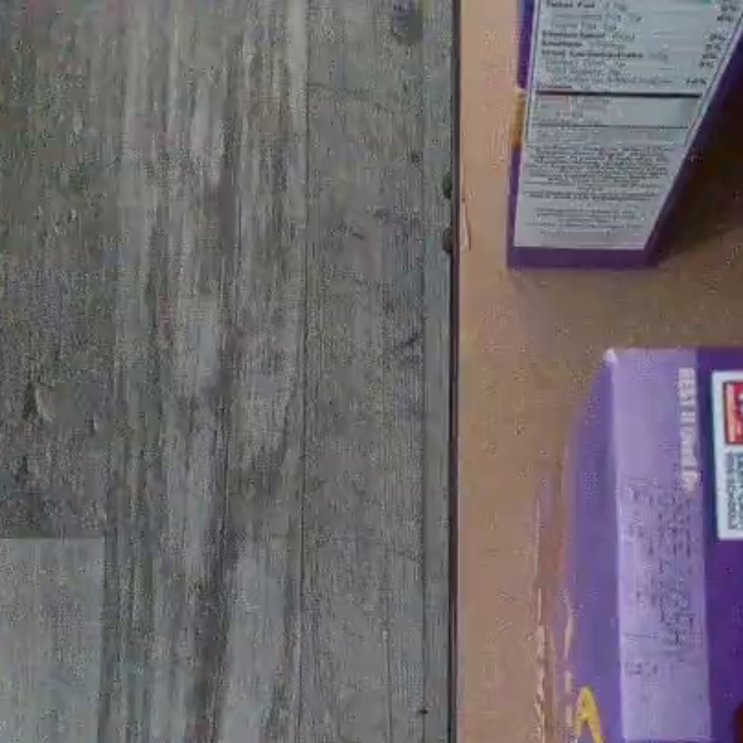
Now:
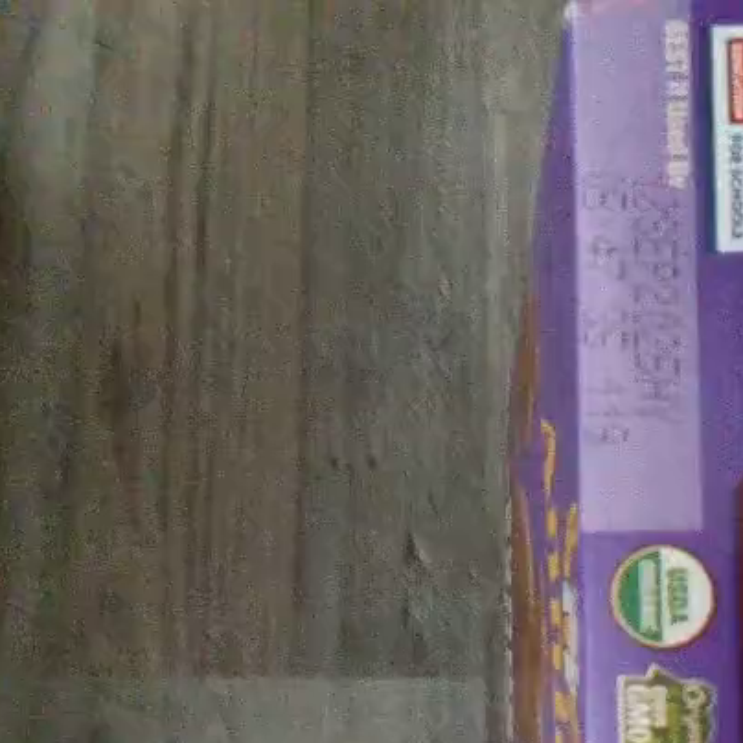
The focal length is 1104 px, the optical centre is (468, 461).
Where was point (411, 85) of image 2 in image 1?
out of view
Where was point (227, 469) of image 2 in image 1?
out of view
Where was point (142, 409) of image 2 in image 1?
out of view
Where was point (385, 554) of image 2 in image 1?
[3, 408]
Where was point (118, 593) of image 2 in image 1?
out of view
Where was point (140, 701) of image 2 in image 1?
out of view
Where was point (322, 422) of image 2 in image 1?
out of view
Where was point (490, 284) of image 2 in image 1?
[124, 121]
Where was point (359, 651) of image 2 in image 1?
out of view
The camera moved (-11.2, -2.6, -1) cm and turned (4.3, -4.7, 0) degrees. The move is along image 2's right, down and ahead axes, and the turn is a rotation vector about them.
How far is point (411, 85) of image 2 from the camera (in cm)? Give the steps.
In image 1: out of view, so can't triangulate
Depth ≈ 50.6 cm
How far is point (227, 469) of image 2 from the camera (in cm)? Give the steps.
In image 1: out of view, so can't triangulate
Depth ≈ 47.7 cm
